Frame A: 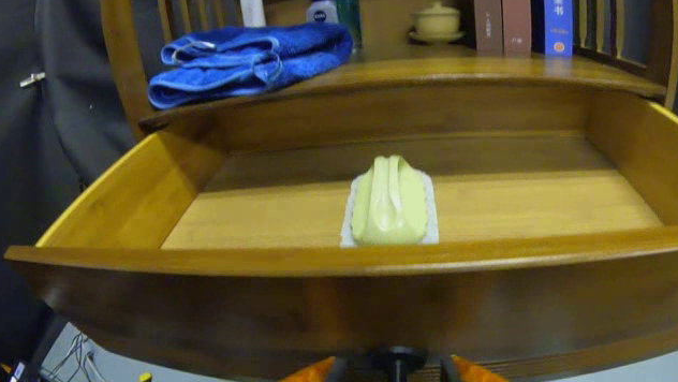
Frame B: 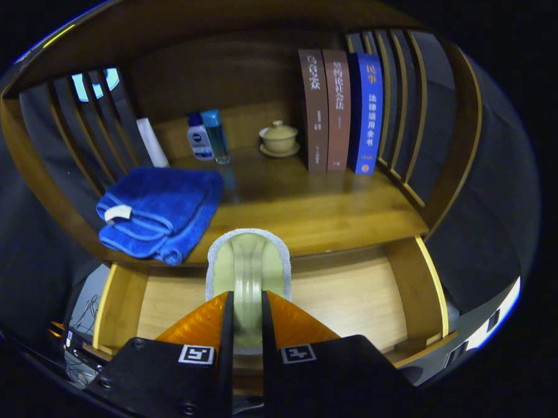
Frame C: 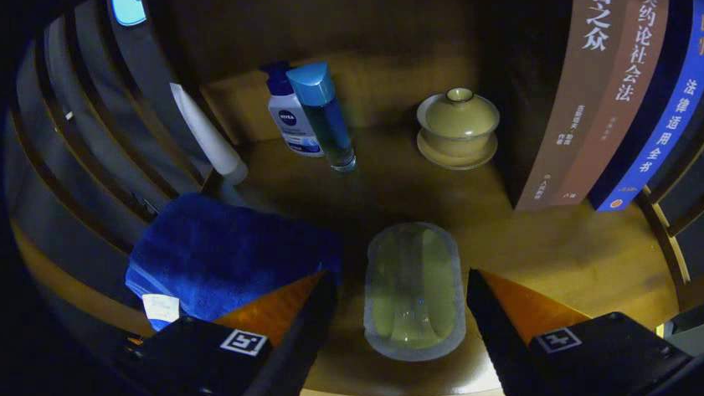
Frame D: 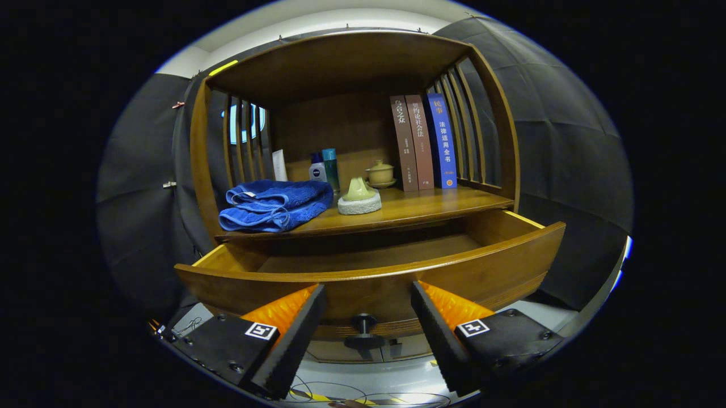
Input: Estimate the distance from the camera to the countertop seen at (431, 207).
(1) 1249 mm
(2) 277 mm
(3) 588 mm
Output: 2
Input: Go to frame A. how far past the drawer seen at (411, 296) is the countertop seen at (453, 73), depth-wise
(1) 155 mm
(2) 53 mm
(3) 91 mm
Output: 1
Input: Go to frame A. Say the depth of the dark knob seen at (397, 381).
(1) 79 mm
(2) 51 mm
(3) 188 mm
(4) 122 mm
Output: 4
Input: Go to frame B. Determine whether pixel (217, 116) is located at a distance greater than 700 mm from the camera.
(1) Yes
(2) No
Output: 2
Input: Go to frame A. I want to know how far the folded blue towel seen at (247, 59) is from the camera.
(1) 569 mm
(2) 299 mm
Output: 2
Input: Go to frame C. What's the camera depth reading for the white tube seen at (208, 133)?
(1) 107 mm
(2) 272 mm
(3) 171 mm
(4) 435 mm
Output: 2
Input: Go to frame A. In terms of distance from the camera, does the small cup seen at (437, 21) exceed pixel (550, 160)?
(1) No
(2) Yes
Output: 2
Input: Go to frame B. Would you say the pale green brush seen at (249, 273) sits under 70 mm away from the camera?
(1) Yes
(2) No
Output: 2
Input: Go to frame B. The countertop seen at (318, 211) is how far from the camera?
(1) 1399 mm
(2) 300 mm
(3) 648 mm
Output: 2
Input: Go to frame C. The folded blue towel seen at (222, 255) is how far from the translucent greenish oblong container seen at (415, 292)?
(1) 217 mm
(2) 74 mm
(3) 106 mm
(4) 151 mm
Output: 4
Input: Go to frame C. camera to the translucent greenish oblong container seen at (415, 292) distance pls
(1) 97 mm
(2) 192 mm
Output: 2
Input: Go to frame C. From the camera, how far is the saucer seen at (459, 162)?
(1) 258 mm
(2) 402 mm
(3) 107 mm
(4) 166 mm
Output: 1
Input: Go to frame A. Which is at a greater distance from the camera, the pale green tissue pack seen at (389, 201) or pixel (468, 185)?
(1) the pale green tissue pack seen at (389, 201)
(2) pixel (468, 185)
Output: 2
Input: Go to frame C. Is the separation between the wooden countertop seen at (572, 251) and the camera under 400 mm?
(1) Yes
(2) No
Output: 1
